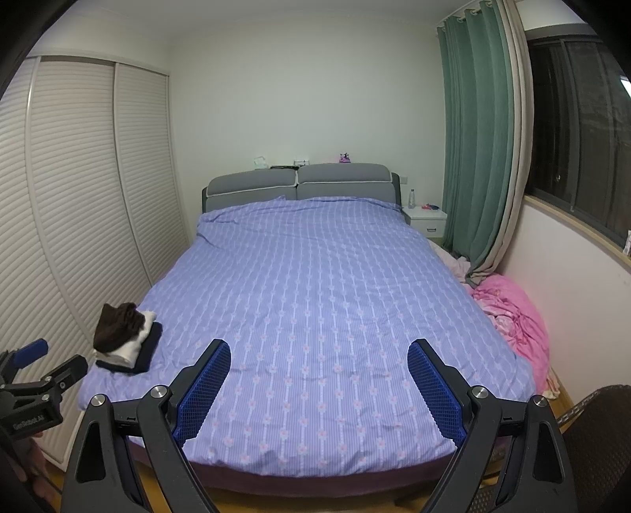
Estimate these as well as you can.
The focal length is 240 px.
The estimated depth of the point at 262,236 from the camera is 155cm.
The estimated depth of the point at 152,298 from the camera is 103cm.
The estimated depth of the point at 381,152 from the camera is 212cm.
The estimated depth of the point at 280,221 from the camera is 171cm.
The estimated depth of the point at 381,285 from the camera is 107cm.
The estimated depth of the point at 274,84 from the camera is 179cm.
